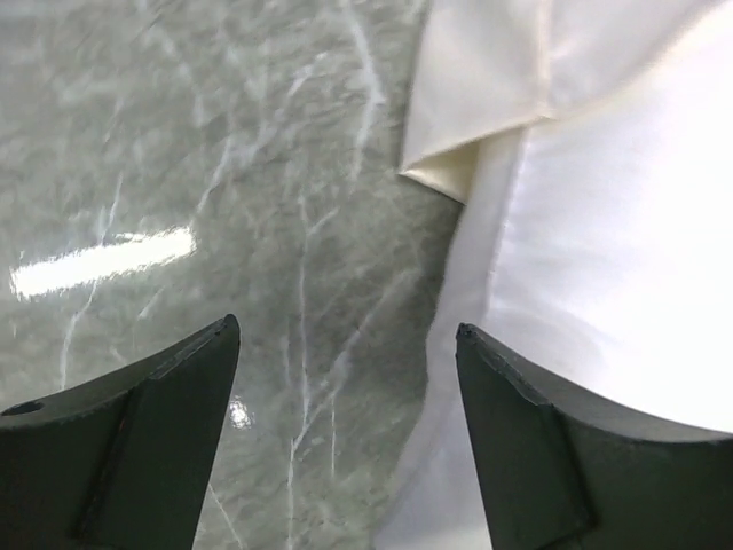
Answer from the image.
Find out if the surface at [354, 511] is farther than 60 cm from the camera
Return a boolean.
False
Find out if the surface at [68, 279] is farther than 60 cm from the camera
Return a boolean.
False
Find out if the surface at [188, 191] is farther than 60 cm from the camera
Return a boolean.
False
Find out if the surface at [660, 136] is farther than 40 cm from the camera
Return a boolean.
False
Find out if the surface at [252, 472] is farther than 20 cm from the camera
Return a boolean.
True
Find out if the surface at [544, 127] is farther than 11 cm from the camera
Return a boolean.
True
